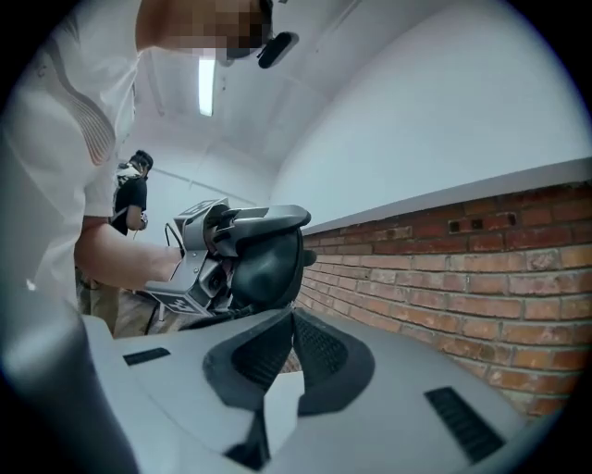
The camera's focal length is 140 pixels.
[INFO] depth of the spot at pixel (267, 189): 2.64 metres.
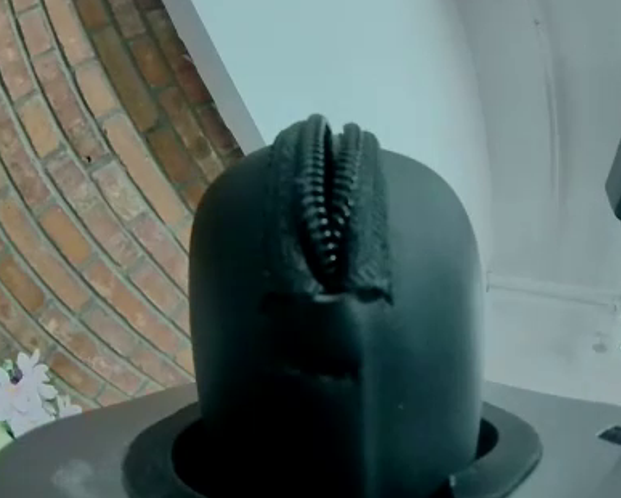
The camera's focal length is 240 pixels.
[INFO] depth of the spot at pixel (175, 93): 0.40 metres.
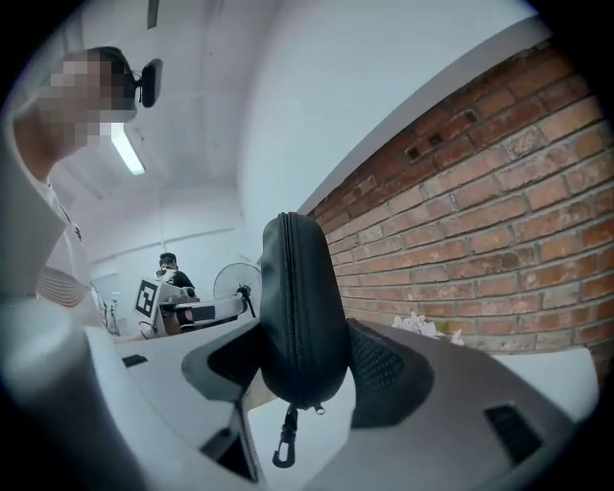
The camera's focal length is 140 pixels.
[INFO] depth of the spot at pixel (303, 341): 0.08 metres.
